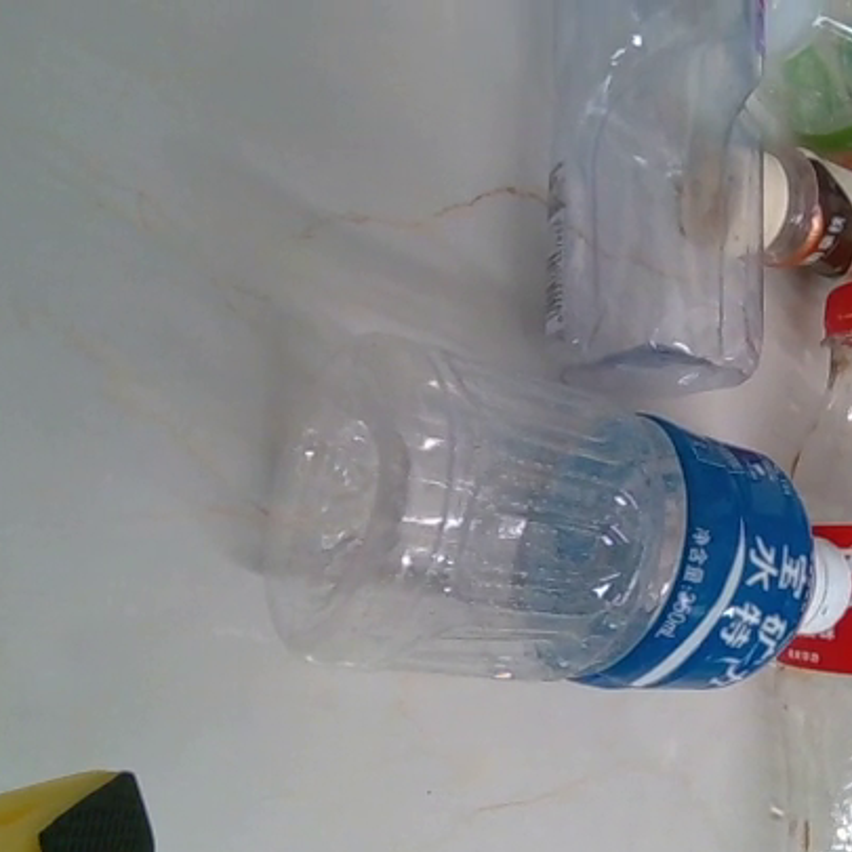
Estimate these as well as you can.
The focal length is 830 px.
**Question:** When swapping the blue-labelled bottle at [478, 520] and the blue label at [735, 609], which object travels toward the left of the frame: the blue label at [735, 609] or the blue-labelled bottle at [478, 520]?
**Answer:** the blue label

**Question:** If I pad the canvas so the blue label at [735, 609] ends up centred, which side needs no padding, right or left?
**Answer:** left

